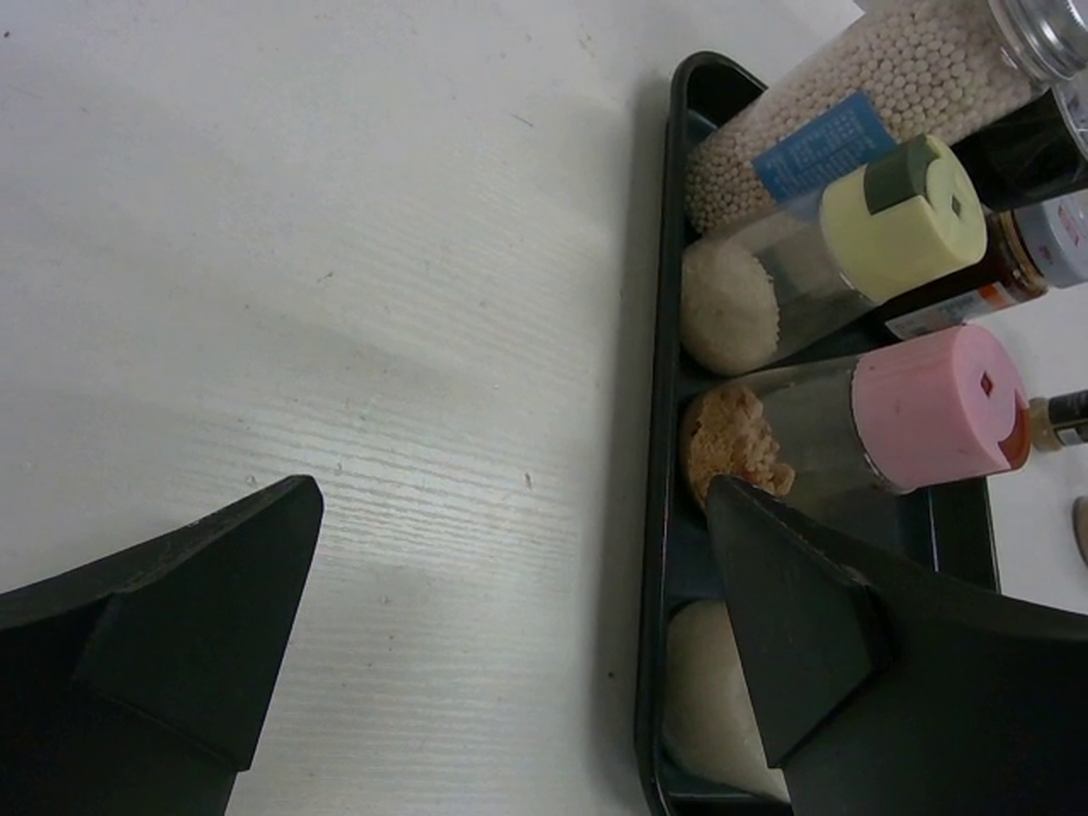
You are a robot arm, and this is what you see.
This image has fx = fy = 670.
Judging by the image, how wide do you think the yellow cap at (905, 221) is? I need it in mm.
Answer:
55
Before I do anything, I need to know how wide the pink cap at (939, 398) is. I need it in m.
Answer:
0.057
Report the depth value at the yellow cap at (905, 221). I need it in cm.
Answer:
20.9
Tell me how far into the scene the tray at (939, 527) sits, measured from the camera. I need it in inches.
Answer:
14.4
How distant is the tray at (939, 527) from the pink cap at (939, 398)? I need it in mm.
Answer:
215
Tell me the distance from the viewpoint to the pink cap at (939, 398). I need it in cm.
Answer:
19.4
